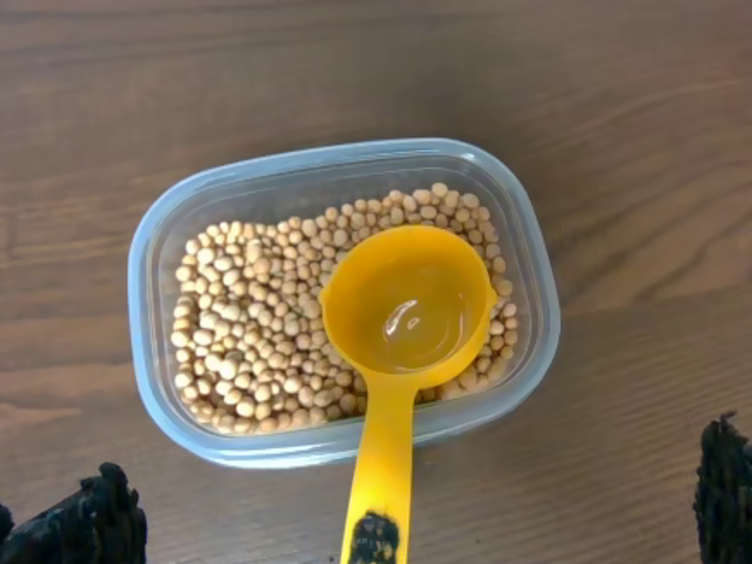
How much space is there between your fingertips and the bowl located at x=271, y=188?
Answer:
16.9 centimeters
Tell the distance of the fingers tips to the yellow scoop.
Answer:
14.7 centimeters
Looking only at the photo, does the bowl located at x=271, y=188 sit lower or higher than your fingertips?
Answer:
higher
